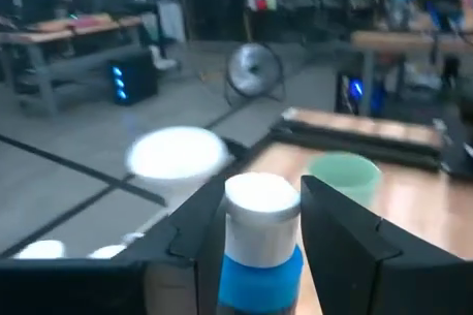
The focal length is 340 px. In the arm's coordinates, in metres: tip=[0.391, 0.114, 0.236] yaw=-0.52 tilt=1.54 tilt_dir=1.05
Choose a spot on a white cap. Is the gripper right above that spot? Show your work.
White cap: pixel (261, 238)
Spot straight below the gripper: (267, 190)
Error right in the image ≈ -0.004 m
Error up in the image ≈ -0.014 m
Image right, in the arm's axes = (cos(yaw), sin(yaw)) = (cos(-0.52), sin(-0.52)) = (0.868, -0.497)
Image up, in the arm's axes = (-sin(yaw), cos(yaw)) = (0.497, 0.868)
Move = error right × image right + error up × image up = -0.004 × (0.868, -0.497) + (-0.014) × (0.497, 0.868) = (-0.010, -0.010) m
Goal = tip + move = (0.391, 0.114) + (-0.010, -0.010) = (0.381, 0.104) m
Length of the move = √((-0.010)² + (-0.010)²) = 0.014 m
Lined up (within 0.02 m)? 0.014 < 0.02, so yes
